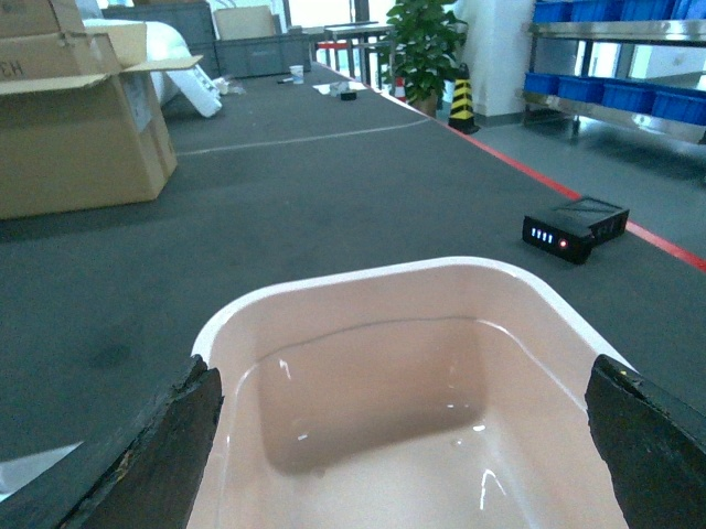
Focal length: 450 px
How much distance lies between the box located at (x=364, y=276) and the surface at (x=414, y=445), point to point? 15.3 centimeters
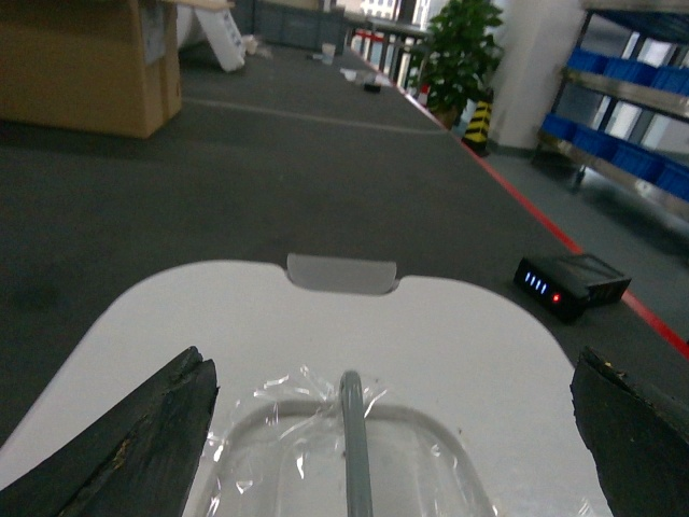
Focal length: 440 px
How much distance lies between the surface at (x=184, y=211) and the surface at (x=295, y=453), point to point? 57.2 centimeters
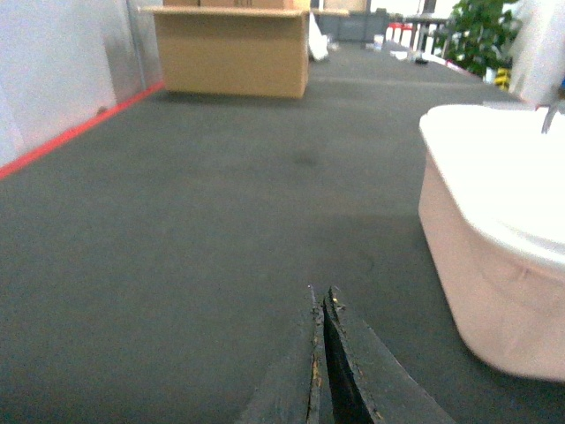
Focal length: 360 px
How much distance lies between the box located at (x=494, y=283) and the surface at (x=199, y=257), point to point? 32.5 centimeters
